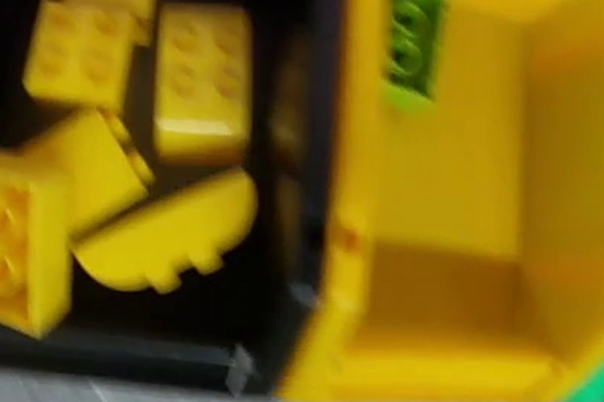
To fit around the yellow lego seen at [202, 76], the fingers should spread 3.3 centimetres.
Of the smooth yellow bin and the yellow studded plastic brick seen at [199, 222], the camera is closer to the yellow studded plastic brick.
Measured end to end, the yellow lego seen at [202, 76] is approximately 6.0 centimetres.
